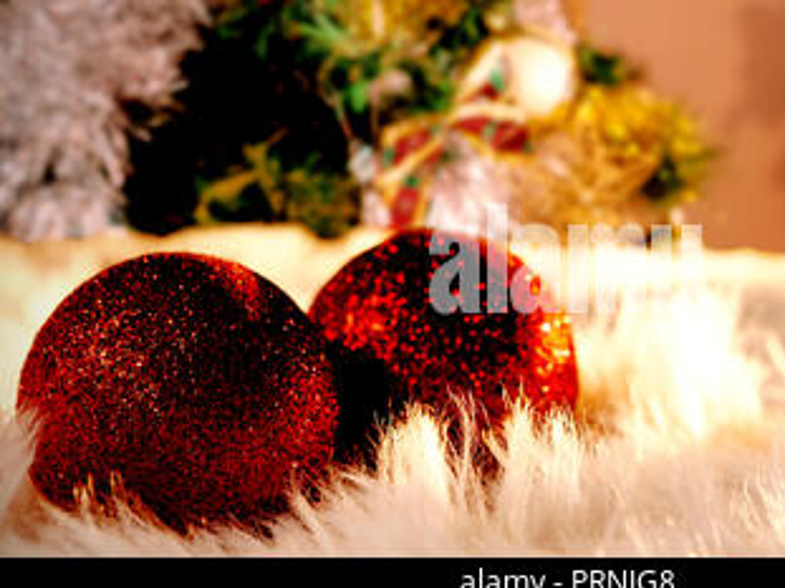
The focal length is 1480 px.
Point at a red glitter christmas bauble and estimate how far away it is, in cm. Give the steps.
Pixel: (180, 392)
Opposite edges: (21, 379), (336, 407)
Size in pixels = √((336 − 21)² + (407 − 379)²) = 316 px
Physical size ≈ 7.5 cm
Distance from the camera = focal length × physical size ÷ size in pixels = 1480 × 7.5 ÷ 316 = 35.1 cm
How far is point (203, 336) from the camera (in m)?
0.351
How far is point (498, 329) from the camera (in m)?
0.388
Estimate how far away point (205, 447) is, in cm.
34.7
